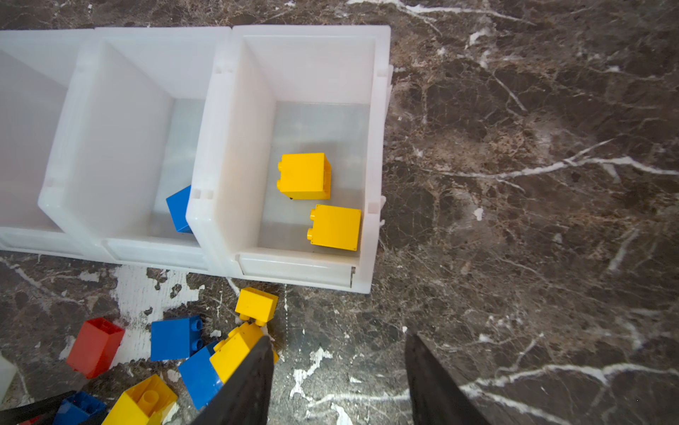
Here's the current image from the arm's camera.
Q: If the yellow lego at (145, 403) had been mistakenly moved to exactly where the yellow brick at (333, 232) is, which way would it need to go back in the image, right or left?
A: left
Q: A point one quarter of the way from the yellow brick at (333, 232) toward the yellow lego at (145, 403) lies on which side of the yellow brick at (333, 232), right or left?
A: left
